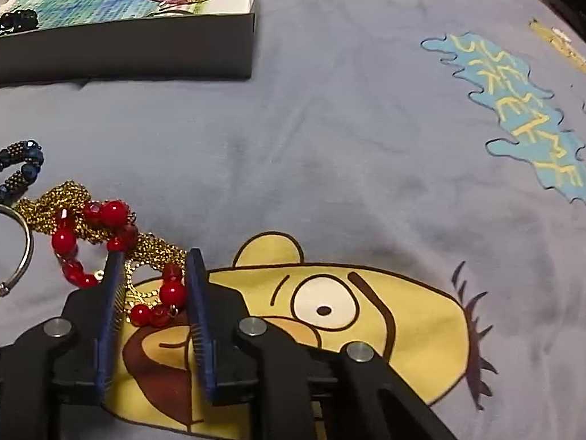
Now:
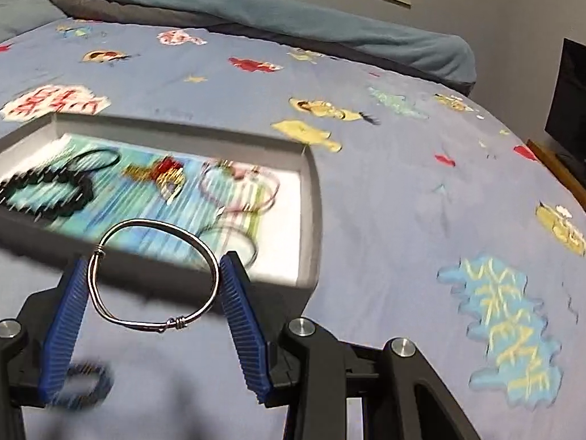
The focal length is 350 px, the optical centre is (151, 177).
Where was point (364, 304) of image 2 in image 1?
[334, 58]
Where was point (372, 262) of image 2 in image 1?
[338, 28]
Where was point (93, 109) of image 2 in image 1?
out of view
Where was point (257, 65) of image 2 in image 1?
out of view
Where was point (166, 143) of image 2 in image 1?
out of view
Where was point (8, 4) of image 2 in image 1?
out of view
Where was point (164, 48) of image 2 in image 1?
out of view
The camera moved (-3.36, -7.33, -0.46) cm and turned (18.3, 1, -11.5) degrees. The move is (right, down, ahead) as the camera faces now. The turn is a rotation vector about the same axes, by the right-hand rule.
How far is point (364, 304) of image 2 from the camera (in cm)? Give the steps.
Match in image 1: (334, 58)
Lens distortion: too large to triangulate
Estimated depth ≈ 19.0 cm
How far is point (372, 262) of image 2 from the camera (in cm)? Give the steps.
Match in image 1: (338, 28)
Lens distortion: too large to triangulate
Estimated depth ≈ 22.5 cm
